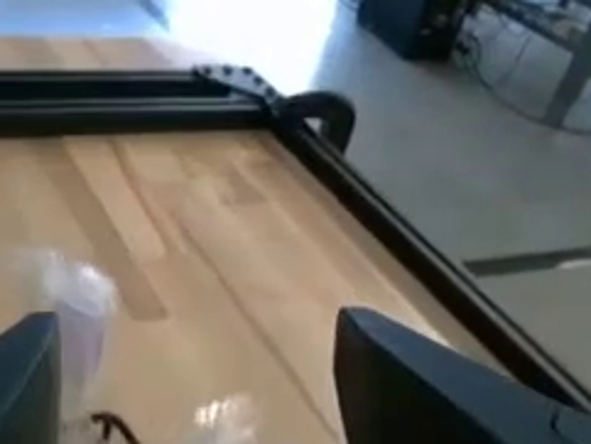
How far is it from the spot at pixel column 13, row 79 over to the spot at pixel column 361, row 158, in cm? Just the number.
205.5

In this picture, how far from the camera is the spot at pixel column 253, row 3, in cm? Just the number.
349.0

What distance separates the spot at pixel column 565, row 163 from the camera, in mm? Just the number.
2995

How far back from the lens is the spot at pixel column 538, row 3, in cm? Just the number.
364.0

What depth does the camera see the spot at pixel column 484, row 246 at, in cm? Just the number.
236.3

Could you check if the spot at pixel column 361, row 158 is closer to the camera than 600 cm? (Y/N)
Y

